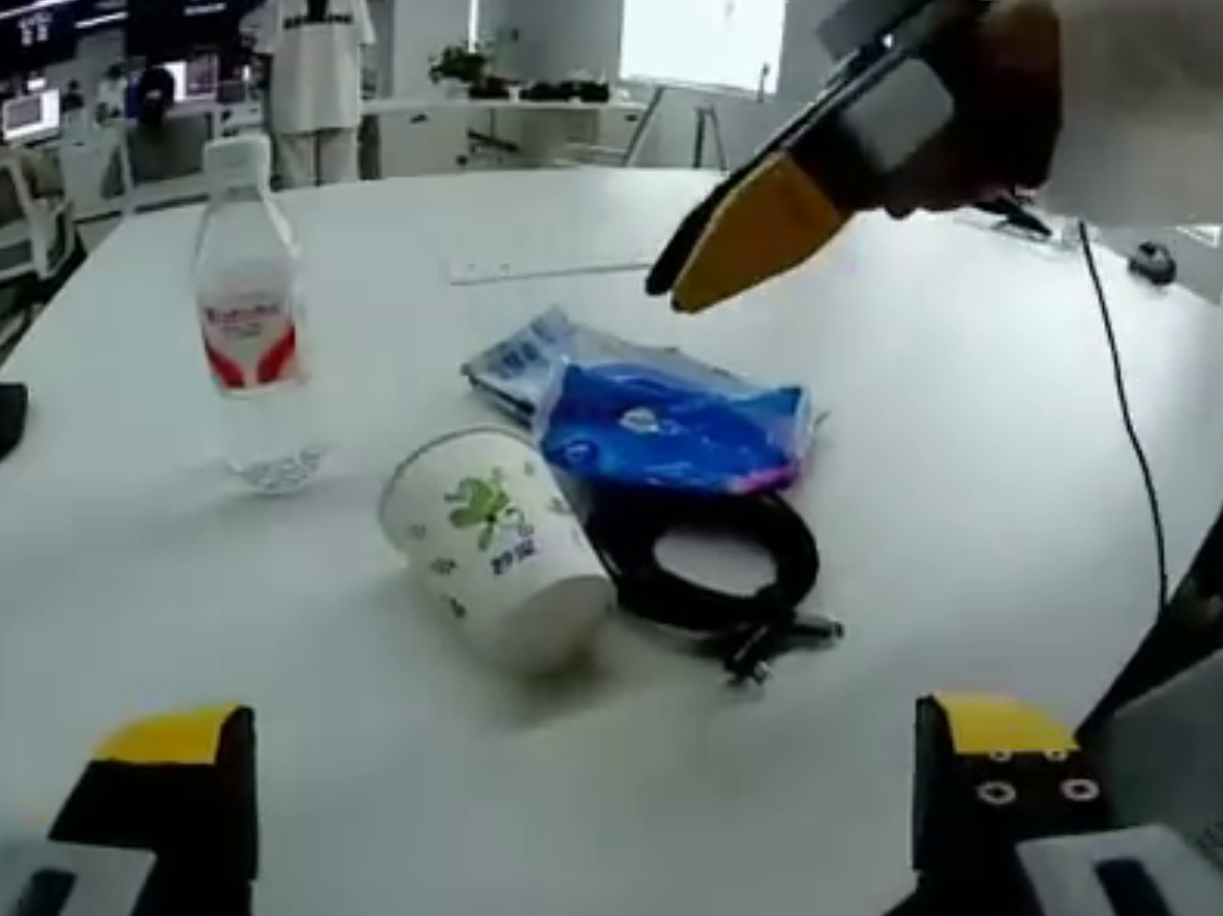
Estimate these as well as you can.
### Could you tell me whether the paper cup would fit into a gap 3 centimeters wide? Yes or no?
no

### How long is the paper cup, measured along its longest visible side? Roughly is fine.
approximately 10 centimeters

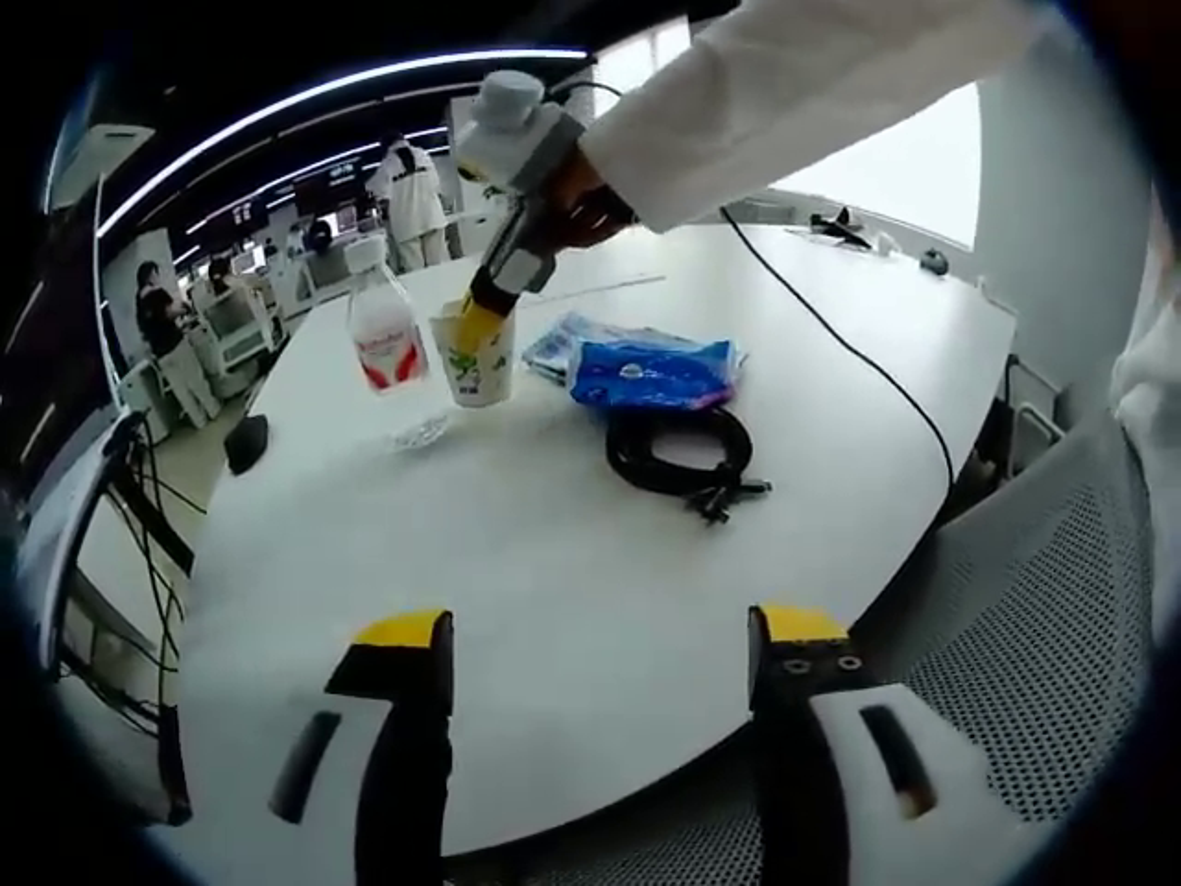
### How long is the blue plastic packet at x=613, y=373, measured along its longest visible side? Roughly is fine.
approximately 13 centimeters

